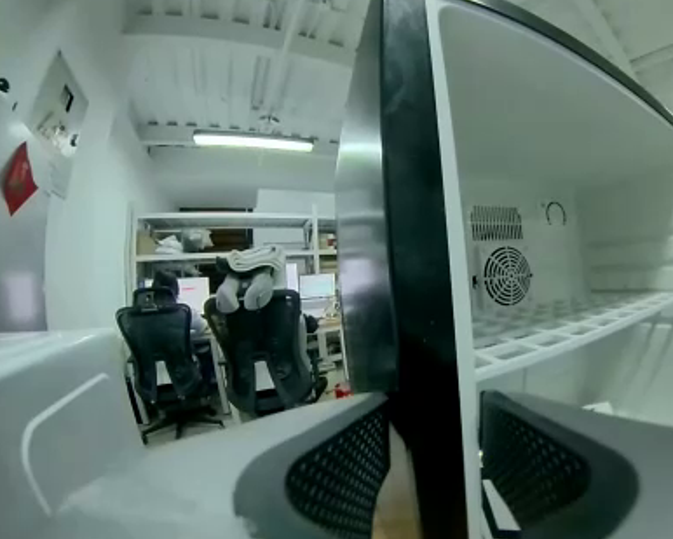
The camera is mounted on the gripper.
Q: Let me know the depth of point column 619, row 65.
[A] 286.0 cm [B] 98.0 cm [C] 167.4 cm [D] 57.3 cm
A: [B]
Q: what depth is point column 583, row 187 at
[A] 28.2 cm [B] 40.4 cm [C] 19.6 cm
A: [A]
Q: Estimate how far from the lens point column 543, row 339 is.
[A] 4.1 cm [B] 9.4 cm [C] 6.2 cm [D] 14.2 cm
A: [D]
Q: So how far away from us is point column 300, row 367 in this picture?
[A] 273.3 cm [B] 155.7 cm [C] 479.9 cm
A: [B]
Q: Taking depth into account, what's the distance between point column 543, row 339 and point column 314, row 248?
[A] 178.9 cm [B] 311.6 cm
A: [B]
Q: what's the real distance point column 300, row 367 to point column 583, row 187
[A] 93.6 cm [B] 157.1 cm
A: [B]
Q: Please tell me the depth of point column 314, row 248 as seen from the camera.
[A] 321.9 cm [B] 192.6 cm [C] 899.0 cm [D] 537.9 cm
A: [A]
